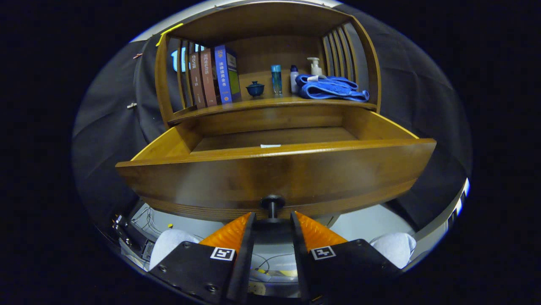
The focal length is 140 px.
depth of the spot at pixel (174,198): 164 mm
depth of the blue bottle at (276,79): 433 mm
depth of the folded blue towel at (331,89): 269 mm
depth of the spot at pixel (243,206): 168 mm
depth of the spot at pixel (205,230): 697 mm
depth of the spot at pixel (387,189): 164 mm
